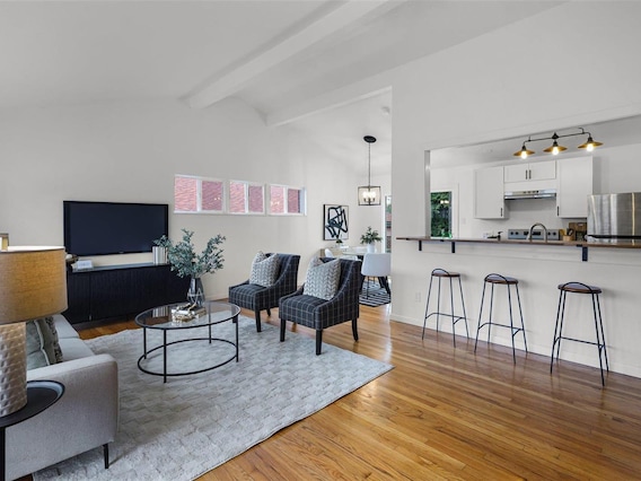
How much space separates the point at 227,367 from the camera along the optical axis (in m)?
3.22

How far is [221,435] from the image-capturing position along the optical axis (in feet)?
7.26

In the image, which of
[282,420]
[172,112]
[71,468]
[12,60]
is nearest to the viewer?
[71,468]

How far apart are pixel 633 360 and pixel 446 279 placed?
1797 millimetres

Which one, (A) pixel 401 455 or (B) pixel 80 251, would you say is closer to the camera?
(A) pixel 401 455

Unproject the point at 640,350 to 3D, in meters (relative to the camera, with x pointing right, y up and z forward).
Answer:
(2.70, -0.93, 2.99)

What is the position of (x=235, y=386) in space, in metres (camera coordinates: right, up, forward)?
(-0.67, -1.16, 2.85)

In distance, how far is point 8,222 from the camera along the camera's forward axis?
4.25 m

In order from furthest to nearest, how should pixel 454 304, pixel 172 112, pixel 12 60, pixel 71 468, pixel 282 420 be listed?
pixel 172 112 > pixel 454 304 > pixel 12 60 > pixel 282 420 > pixel 71 468

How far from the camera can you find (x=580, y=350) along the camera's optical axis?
10.8 ft

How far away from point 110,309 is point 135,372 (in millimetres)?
1876

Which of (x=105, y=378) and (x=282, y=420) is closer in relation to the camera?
(x=105, y=378)

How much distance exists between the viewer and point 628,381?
293 centimetres

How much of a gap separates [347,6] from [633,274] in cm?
344

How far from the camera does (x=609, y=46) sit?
3.08 m

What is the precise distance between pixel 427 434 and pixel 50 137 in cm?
525

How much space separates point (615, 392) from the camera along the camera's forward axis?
8.99 feet

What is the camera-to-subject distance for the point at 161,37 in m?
3.48

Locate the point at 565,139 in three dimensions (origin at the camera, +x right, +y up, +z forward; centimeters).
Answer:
(364, 150, 527)

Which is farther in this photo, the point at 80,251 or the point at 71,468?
the point at 80,251

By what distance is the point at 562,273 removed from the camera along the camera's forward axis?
340 centimetres

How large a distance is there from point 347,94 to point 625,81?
3.27 metres

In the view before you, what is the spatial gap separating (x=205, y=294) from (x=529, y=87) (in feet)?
17.3
